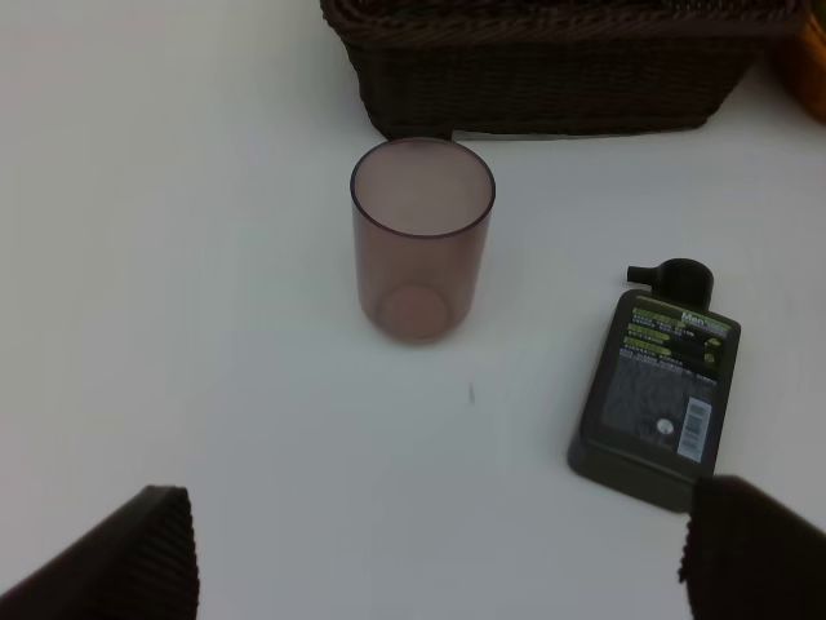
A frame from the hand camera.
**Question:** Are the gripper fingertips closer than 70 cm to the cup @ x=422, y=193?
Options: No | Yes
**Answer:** Yes

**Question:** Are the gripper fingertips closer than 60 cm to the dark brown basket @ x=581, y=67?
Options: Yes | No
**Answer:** Yes

